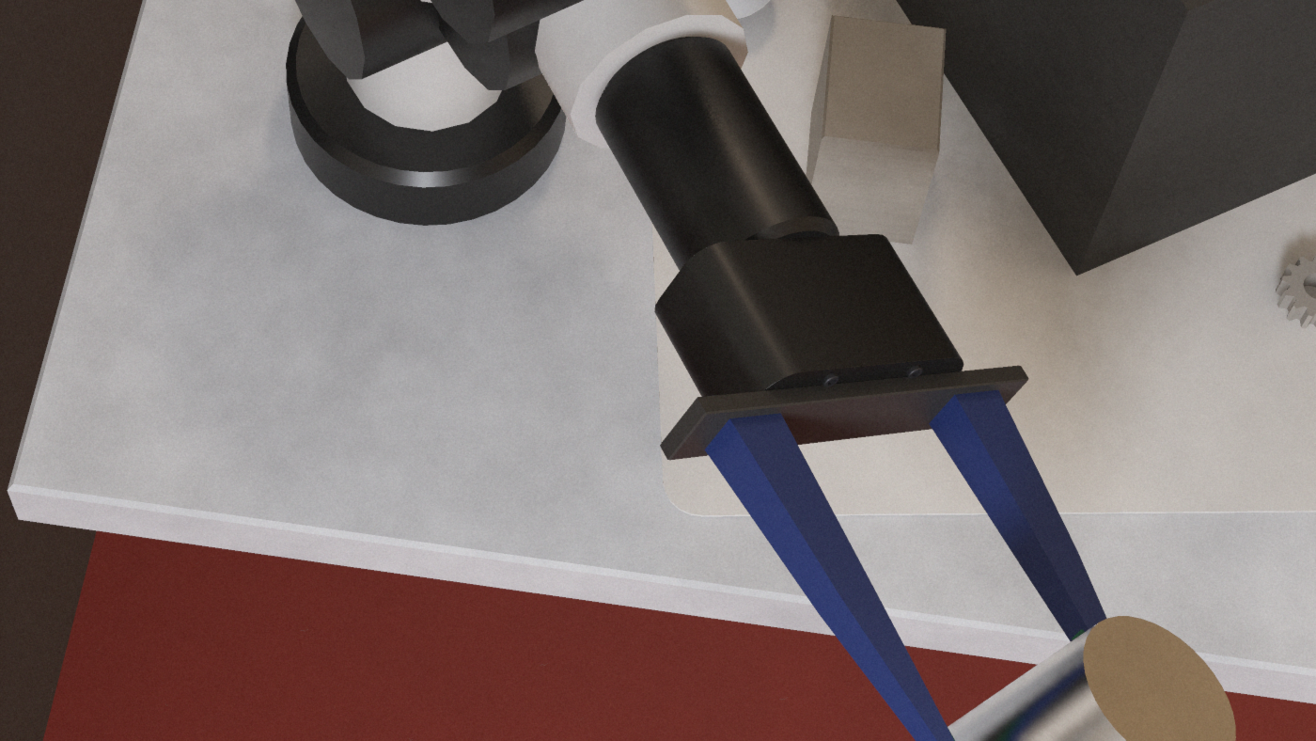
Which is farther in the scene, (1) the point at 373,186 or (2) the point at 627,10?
(1) the point at 373,186

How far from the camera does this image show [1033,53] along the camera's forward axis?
35.94 inches

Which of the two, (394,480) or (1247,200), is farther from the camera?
(1247,200)

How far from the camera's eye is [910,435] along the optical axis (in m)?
0.915

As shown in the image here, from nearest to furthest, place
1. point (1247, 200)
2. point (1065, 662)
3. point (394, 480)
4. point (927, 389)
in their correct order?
point (1065, 662) < point (927, 389) < point (394, 480) < point (1247, 200)

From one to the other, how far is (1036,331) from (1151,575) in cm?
10.4

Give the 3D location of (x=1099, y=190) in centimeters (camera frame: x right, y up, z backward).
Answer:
(16.0, 6.5, -90.7)

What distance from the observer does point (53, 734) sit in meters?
1.586

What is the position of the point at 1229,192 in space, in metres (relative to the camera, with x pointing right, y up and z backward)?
(0.218, 0.068, -0.953)

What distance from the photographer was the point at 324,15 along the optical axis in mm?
861

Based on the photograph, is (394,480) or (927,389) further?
(394,480)

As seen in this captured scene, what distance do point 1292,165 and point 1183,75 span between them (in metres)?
0.137

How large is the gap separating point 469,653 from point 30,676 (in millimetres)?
280

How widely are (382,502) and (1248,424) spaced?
32.0 centimetres

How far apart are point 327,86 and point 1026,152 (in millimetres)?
265

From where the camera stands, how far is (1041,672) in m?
0.661

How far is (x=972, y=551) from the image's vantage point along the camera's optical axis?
89.6 centimetres

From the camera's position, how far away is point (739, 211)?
2.426 ft

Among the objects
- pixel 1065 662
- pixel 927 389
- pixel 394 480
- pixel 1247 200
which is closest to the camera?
pixel 1065 662

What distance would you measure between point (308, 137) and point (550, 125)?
90 mm

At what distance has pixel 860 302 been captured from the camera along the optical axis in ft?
2.418

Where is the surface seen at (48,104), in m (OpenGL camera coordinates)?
(-0.336, 0.146, -1.379)

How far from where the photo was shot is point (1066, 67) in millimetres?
893
